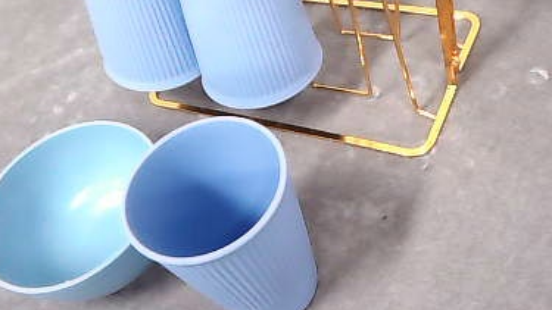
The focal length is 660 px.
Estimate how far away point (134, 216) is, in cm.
31.2
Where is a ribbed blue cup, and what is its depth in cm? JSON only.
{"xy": [224, 219], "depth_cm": 37.3}
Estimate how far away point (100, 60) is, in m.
0.551
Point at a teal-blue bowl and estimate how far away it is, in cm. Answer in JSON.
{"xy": [62, 207], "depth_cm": 44.5}
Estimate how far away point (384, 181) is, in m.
0.416
